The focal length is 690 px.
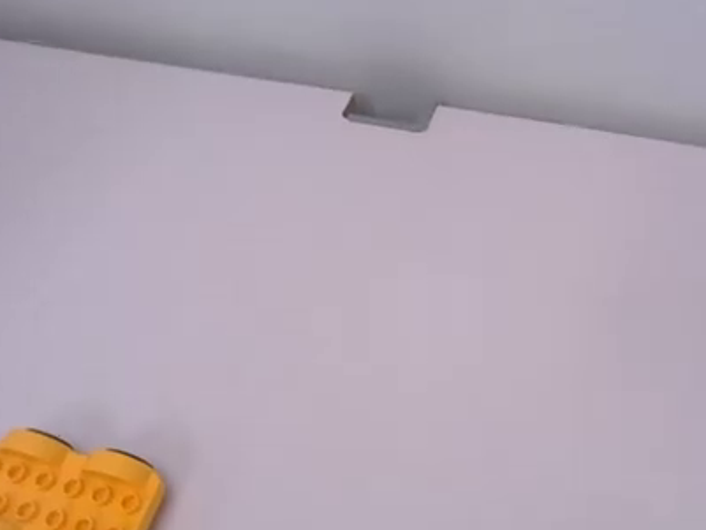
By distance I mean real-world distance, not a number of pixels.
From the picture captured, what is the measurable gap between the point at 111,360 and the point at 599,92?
365 millimetres

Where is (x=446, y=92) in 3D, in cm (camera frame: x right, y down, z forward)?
(7.1, -12.9, 53.2)

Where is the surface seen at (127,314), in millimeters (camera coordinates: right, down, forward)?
(-134, 31, 429)

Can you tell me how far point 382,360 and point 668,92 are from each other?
272 mm

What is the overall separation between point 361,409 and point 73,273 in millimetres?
214

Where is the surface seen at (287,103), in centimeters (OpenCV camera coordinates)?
(-4.7, -12.0, 53.8)

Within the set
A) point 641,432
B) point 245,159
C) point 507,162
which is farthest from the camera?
point 245,159

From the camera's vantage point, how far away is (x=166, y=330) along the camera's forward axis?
1.371 ft

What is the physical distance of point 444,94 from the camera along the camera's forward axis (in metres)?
0.534

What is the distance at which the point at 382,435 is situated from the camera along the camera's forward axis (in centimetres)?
35.3

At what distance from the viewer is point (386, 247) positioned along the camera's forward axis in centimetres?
43.5

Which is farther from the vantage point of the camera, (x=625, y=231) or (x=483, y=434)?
(x=625, y=231)

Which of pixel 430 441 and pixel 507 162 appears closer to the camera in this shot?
pixel 430 441

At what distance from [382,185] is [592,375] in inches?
7.54

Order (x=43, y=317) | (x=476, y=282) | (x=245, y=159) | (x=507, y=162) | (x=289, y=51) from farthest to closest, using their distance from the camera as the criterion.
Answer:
(x=289, y=51) → (x=245, y=159) → (x=507, y=162) → (x=43, y=317) → (x=476, y=282)

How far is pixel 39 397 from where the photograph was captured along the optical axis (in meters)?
0.400

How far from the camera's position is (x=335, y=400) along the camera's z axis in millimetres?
371

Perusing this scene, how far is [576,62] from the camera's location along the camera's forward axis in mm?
474

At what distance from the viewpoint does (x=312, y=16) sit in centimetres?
53.1

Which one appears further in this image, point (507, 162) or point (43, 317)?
point (507, 162)

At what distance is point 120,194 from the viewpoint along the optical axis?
49.7cm

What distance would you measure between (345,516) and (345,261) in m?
0.161

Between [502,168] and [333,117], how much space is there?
13.3 cm
